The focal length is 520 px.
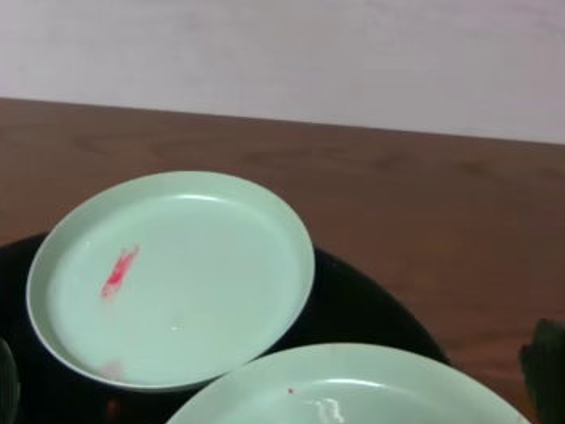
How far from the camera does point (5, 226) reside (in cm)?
42.6

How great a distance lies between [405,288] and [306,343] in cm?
9.5

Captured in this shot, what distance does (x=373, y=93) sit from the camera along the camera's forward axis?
0.59 meters

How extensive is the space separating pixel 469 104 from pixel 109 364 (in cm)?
48.2

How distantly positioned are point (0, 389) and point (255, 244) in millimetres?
287

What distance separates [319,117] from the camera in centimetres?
61.4

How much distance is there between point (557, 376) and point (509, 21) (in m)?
0.55

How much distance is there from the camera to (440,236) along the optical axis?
1.431ft

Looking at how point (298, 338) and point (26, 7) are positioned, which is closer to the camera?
point (298, 338)

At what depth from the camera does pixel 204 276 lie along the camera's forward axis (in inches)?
13.99

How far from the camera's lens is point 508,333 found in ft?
1.14

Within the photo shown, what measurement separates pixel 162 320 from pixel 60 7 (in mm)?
445

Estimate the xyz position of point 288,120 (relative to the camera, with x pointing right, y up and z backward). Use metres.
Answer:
(0.007, 0.110, -0.624)

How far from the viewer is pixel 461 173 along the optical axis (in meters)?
0.53

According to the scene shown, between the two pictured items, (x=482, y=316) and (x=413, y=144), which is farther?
(x=413, y=144)

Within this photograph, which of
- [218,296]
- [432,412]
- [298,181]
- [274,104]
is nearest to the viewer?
[432,412]

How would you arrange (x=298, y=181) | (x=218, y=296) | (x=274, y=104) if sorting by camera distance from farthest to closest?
(x=274, y=104)
(x=298, y=181)
(x=218, y=296)

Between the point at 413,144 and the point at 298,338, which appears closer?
the point at 298,338

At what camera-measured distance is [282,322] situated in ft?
1.03

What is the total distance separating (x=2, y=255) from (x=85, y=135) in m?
0.25

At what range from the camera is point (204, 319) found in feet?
1.07

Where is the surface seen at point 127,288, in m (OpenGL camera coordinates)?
(-0.103, -0.051, -0.343)

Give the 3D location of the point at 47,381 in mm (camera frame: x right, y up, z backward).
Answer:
(-134, -96, -293)
